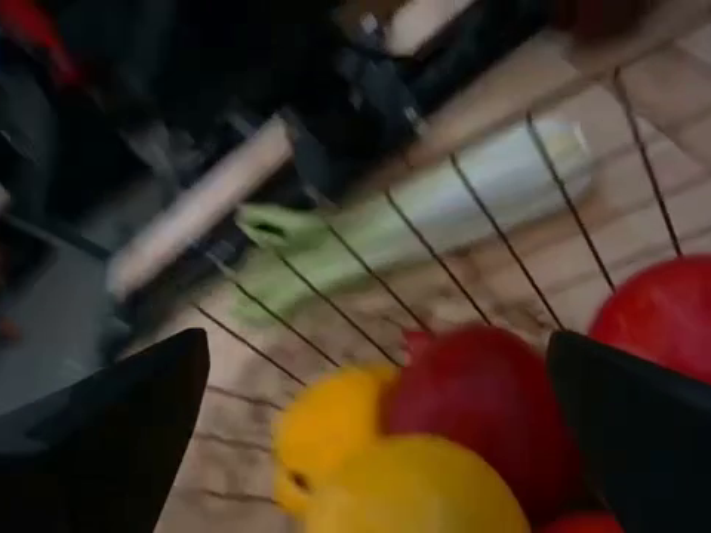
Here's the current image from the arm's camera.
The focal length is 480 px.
pixel <701, 71> distance to camera: 28.6 centimetres
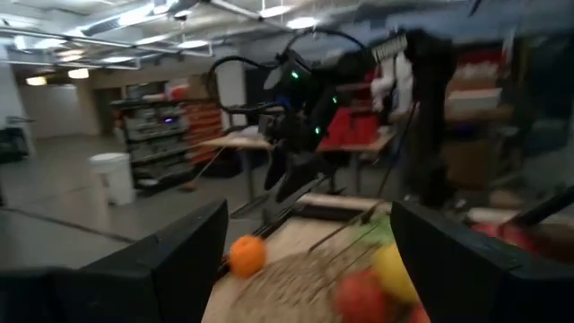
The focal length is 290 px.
pixel <546, 155> distance to camera: 355.4 centimetres
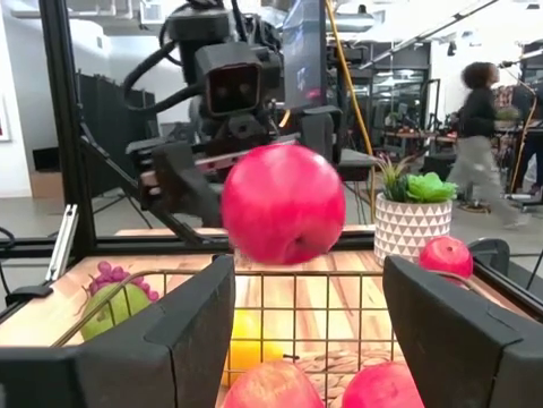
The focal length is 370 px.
pixel <223, 102> distance to camera: 28.4 centimetres
